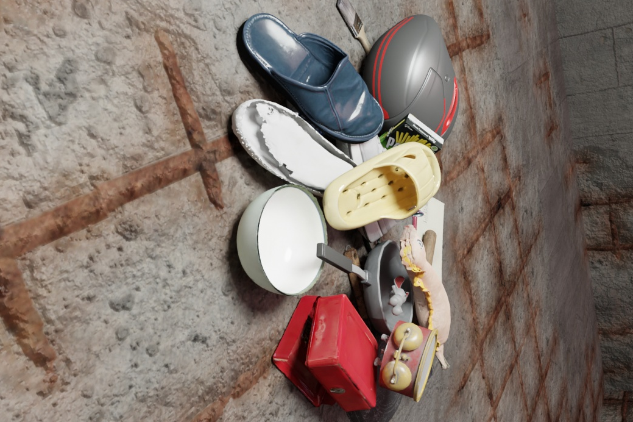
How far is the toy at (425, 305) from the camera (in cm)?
101.9
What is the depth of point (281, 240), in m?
0.747
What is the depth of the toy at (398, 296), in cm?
95.1
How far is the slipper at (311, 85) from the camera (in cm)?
82.7
